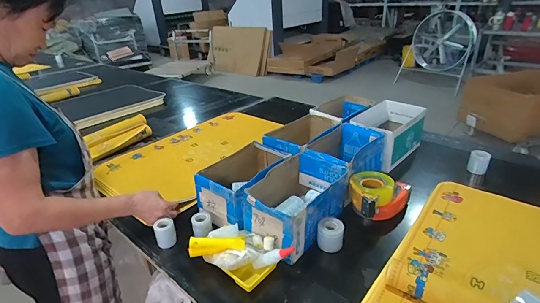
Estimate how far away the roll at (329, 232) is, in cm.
83.7
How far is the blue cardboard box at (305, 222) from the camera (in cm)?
89.5
